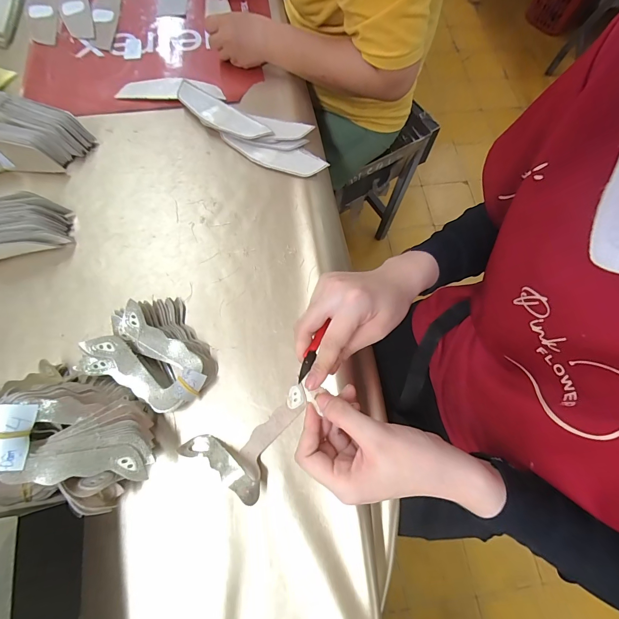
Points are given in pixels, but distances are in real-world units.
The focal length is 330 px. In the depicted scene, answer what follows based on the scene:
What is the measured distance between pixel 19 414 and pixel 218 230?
0.293 m

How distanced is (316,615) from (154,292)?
1.296 ft

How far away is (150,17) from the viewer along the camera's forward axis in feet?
1.963

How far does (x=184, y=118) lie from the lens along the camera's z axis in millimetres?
519

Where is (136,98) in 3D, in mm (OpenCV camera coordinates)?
(-275, -334, 525)

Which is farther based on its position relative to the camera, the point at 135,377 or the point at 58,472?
the point at 135,377

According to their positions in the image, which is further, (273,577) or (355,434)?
(273,577)

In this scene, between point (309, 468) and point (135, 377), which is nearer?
point (309, 468)

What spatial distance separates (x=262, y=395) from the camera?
0.390 metres

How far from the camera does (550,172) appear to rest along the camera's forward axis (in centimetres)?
23.8

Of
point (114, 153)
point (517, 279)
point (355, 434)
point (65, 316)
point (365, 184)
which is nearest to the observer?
point (355, 434)

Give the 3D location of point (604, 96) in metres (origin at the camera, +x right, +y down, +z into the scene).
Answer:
(0.176, -0.127, 0.199)

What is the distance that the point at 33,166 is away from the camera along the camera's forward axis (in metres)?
0.467

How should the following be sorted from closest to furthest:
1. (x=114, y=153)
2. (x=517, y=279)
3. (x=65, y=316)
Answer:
1. (x=517, y=279)
2. (x=65, y=316)
3. (x=114, y=153)

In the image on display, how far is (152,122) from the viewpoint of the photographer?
51.9 centimetres

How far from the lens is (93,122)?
509 mm

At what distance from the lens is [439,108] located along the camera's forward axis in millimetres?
1518

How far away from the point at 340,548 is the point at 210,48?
74.7cm

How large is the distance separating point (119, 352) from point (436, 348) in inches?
15.03

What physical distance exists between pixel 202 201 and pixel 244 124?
13.9 cm

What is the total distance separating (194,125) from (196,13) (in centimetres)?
29.3

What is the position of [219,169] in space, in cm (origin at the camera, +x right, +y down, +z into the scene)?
(-13.3, -20.7, 49.0)

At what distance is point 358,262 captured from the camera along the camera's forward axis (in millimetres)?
1268
